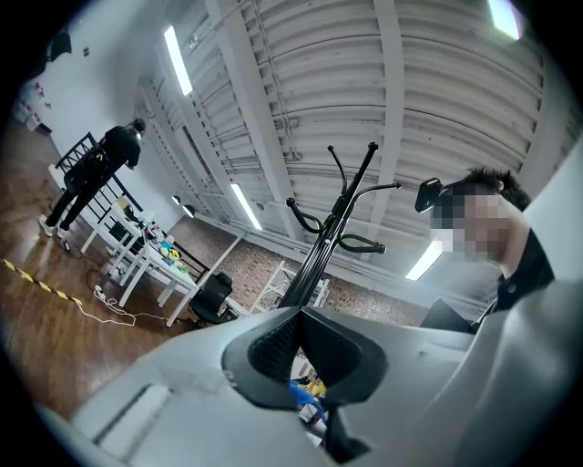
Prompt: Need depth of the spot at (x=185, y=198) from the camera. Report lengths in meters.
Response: 5.21 m

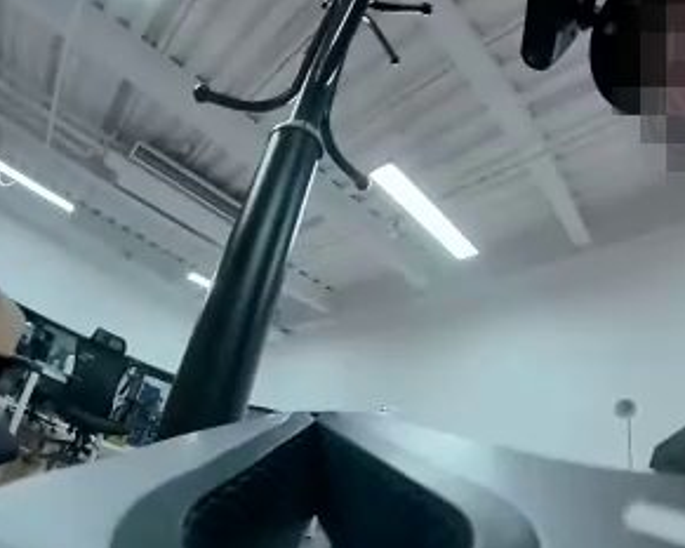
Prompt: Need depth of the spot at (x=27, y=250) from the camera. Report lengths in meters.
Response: 3.71 m

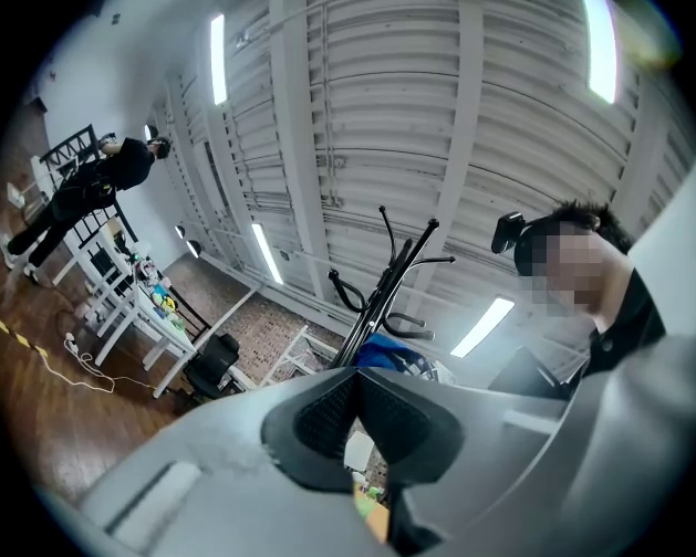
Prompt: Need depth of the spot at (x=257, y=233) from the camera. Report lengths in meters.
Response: 2.34 m

